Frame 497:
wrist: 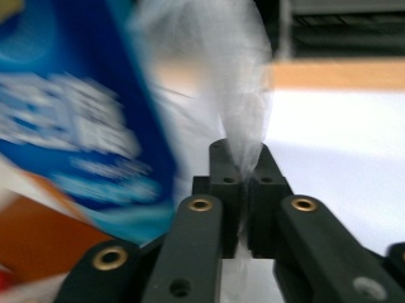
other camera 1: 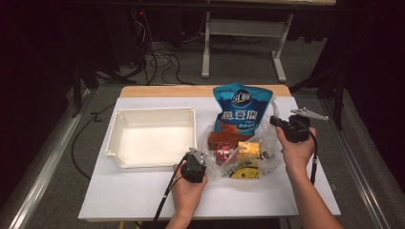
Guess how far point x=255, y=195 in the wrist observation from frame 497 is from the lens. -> 8.0 cm
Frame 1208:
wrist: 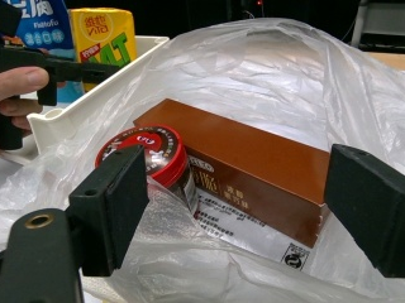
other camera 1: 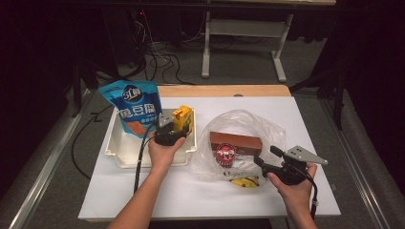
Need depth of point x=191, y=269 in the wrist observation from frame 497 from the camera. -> 5.2 cm
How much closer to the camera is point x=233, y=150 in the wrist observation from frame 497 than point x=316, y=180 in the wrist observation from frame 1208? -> 7.7 cm
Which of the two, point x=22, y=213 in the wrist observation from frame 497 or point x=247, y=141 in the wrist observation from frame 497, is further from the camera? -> Point x=22, y=213 in the wrist observation from frame 497
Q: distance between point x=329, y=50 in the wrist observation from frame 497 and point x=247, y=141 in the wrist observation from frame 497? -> 168.1 cm
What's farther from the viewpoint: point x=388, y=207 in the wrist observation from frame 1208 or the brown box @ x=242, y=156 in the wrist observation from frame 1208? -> The brown box @ x=242, y=156 in the wrist observation from frame 1208
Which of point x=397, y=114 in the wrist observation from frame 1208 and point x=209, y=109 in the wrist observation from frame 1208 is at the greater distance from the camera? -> Point x=209, y=109 in the wrist observation from frame 1208
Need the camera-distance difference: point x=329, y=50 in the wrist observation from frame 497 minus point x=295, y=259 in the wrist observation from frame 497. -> 145.2 cm
